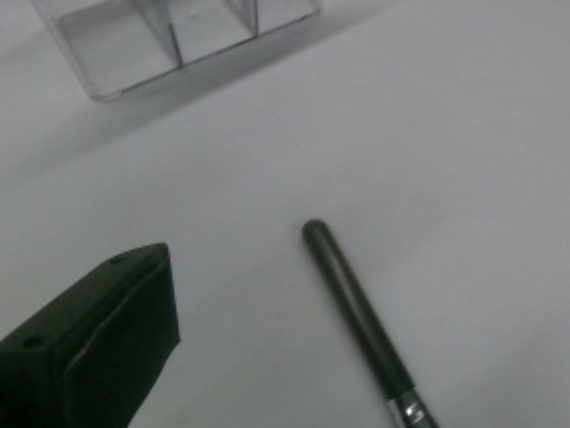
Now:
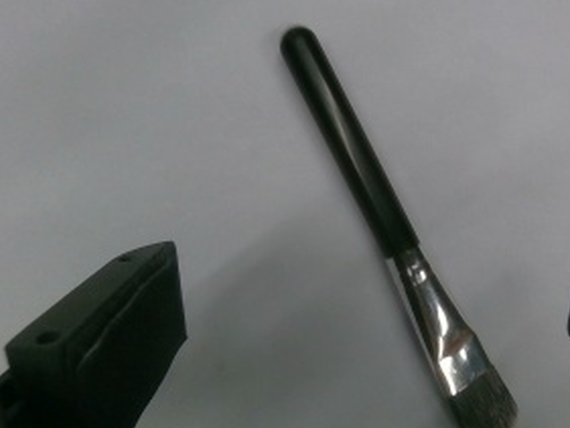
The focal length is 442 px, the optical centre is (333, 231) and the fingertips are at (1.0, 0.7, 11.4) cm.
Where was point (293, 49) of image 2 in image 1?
[311, 235]
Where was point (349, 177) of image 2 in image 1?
[355, 330]
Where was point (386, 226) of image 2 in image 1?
[387, 370]
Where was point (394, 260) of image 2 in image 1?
[395, 401]
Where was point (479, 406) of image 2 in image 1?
out of view
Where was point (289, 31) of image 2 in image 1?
[308, 223]
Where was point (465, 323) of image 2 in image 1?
out of view
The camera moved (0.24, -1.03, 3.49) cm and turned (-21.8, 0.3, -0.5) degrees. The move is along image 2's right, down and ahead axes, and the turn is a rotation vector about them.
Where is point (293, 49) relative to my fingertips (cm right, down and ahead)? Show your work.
Match in image 1: (311, 235)
Lens distortion: small
Without the rotation = (311, 235) rotated by (21.8, -0.3, 0.5) degrees = (308, 59)
Shift in x = 308 − 293 = 15 px
Pixels from centre = 308 − 333 = -25 px
Depth = (focal length × move right − pixels from centre × move ahead) / shift = (442 × 0.24 − (-25) × 3.49) / 15 = (106.08 − (-87.25)) / 15 = 193.33 / 15 = 12.9 cm
Right of the camera = (x − centre x) × depth / focal length = (293 − 333) × 12.9 / 442 = -1.2 cm
Down from the camera = (y − centre y) × depth / focal length = (49 − 231) × 12.9 / 442 = -5.3 cm
Offset = (right, down, depth) − fingertips = (-1.2, -5.3, 12.9) − (1.0, 0.7, 11.4) = (-2.2, -6.0, 1.5) cm
Between the fingers? no
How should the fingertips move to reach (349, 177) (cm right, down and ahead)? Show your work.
Match in image 1: (355, 330)
Lens distortion: small
Without the rotation = (355, 330) rotated by (21.8, -0.3, 0.5) degrees = (352, 160)
Shift in y = 160 − 177 = -17 px
Pixels from centre = 160 − 231 = -71 px
Depth = (focal length × move down − pixels from centre × move ahead) / shift = (442 × (-1.03) − (-71) × 3.49) / (-17) = (-455.26 − (-247.79)) / (-17) = -207.47 / (-17) = 12.2 cm
Right of the camera = (x − centre x) × depth / focal length = (349 − 333) × 12.2 / 442 = 0.4 cm
Down from the camera = (y − centre y) × depth / focal length = (177 − 231) × 12.2 / 442 = -1.5 cm
Offset = (right, down, depth) − fingertips = (0.4, -1.5, 12.2) − (1.0, 0.7, 11.4) = (-0.6, -2.2, 0.8) cm
Between the fingers? no
